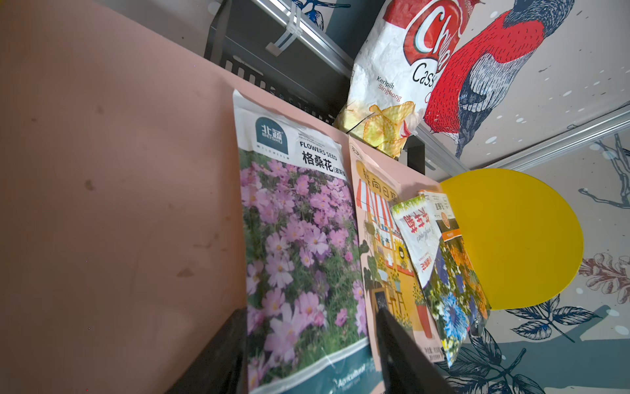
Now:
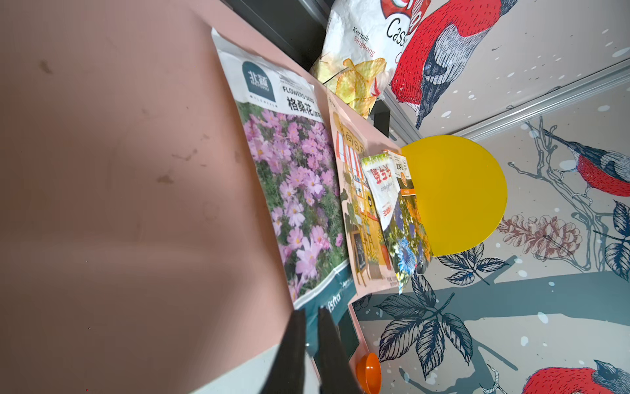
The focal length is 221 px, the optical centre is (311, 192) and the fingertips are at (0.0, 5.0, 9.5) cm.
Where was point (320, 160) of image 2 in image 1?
[332, 217]
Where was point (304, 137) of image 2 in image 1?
[315, 190]
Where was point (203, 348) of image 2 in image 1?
out of view
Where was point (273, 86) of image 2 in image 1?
[288, 140]
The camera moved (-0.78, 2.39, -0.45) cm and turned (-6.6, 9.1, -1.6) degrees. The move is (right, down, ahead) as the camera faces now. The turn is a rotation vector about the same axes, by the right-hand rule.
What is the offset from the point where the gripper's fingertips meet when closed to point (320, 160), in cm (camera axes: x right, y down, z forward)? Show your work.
Match in image 1: (332, 217)
Lens distortion: small, but non-square pixels can throw off triangulation
Estimated depth ≈ 17.0 cm
Right of the camera ≈ 0.7 cm
Down from the camera ≈ -2.3 cm
Offset = (right, down, depth) − fingertips = (0.7, -2.3, 17.0) − (0.0, 5.0, 9.5) = (0.7, -7.3, 7.5) cm
Between the fingers? no
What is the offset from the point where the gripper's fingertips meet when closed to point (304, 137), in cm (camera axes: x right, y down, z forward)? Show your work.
Match in image 1: (315, 190)
Lens distortion: small, but non-square pixels can throw off triangulation
Estimated depth ≈ 16.1 cm
Right of the camera ≈ -0.5 cm
Down from the camera ≈ -3.8 cm
Offset = (right, down, depth) − fingertips = (-0.5, -3.8, 16.1) − (0.0, 5.0, 9.5) = (-0.5, -8.8, 6.6) cm
Between the fingers? no
